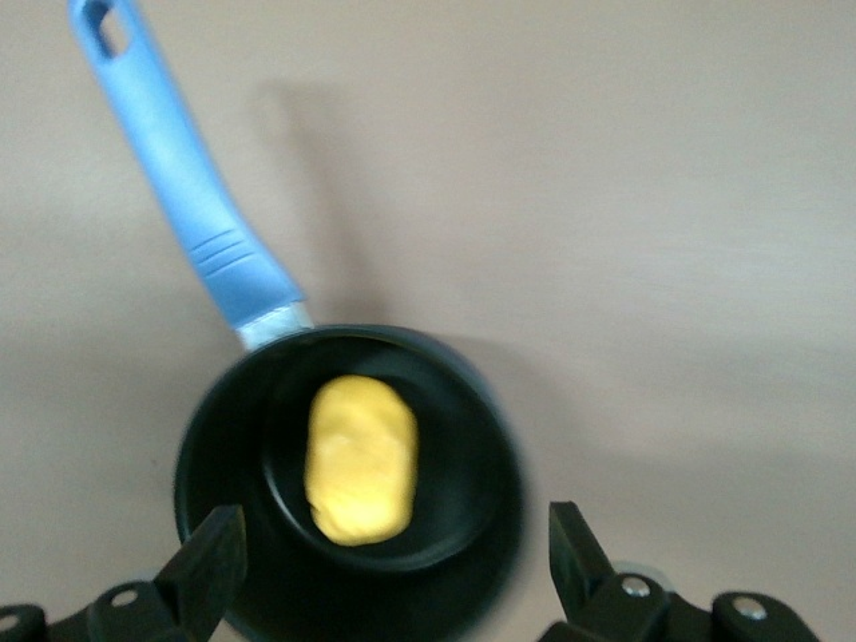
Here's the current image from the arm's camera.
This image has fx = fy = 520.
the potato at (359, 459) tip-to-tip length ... 9 cm
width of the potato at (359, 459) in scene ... 6 cm
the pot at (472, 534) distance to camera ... 30 cm
